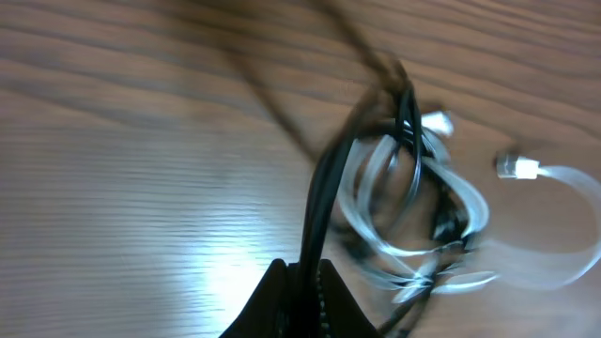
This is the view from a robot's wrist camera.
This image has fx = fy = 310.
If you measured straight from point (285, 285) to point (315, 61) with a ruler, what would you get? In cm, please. Approximately 13.8 cm.
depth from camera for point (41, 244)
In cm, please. I'd say 16.6 cm.
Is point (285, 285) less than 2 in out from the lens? no
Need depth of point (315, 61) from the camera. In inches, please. It's 7.1 in away.
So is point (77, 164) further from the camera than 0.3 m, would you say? no
